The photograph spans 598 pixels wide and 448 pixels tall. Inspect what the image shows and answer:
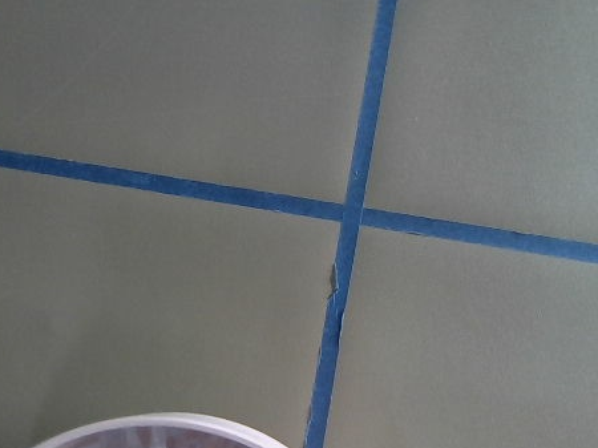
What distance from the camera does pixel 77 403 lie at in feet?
1.125

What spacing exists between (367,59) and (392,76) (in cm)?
1.7

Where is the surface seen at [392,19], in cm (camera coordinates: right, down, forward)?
(5.2, -11.5, 34.4)

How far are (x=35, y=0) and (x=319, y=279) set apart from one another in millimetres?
233

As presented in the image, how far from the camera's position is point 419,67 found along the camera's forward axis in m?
0.342

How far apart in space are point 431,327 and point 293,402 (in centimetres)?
8.5

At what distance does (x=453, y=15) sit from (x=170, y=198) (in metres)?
0.189

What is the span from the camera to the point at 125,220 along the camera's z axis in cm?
34.6

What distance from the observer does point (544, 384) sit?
33.3cm

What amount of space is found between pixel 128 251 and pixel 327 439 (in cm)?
15.1

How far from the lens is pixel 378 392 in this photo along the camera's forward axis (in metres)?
0.336

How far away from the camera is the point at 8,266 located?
348 mm

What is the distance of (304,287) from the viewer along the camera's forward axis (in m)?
0.340

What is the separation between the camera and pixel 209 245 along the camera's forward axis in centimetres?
34.4

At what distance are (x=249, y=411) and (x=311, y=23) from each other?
0.219 meters

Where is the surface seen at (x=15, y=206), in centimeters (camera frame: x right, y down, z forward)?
(-16.4, -1.0, 35.0)

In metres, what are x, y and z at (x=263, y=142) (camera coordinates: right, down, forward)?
(-0.020, -0.046, 0.345)

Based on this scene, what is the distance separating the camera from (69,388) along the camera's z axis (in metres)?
0.343
